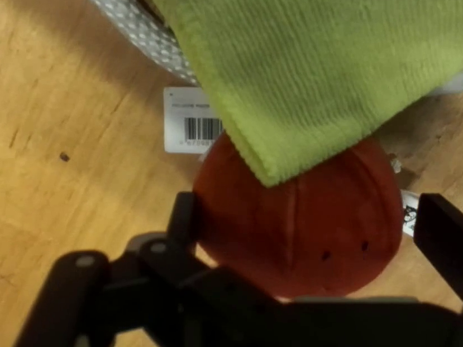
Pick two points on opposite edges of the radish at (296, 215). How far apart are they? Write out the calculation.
Actual size ≈ 7.0 cm
Endpoints: (200, 207), (402, 224)
Size in the image = √((402 - 200)² + (224 - 207)²) = 203 px
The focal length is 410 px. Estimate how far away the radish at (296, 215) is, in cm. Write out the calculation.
Depth = focal length · actual size / size in the image = 410 · 7.0 / 203 = 14.1 cm
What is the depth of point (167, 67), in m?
0.164
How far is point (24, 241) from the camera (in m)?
0.220
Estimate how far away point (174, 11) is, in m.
0.118
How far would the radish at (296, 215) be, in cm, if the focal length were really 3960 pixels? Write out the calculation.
Depth = focal length · actual size / size in the image = 3960 · 7.0 / 203 = 136.6 cm
